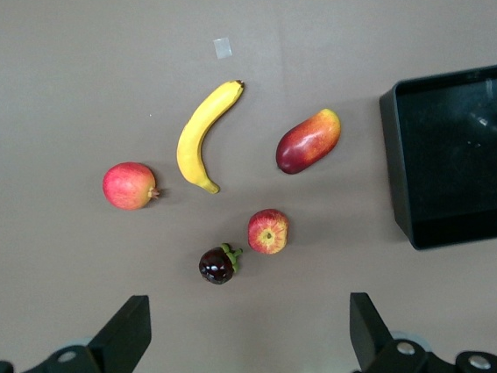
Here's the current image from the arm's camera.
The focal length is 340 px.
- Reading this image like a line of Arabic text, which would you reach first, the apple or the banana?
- The apple.
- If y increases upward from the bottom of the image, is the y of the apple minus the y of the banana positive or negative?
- Negative.
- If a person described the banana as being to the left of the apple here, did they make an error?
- No.
